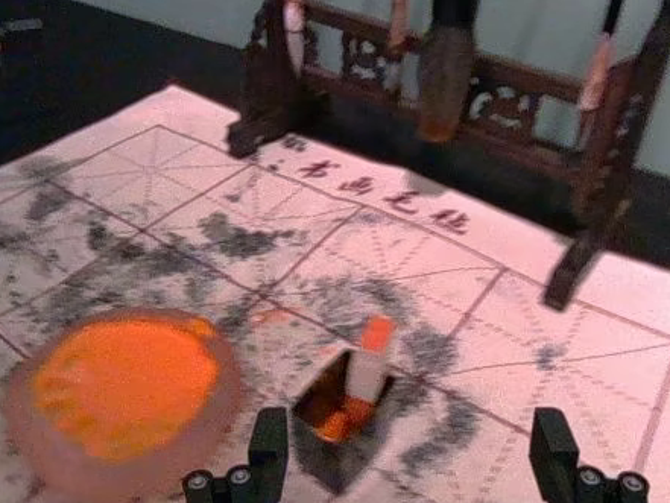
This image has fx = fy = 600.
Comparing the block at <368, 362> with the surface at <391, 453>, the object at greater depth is the surface at <391, 453>.
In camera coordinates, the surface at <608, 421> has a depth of 26.3 centimeters.
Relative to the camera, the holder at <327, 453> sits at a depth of 22.9 centimeters.
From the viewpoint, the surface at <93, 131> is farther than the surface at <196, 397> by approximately 21.4 centimeters.
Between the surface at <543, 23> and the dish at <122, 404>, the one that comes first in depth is the dish at <122, 404>.
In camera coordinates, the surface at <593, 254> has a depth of 32.1 centimeters.
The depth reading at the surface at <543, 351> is 29.6 centimeters.
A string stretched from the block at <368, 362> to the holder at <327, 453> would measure 4.7 centimeters.
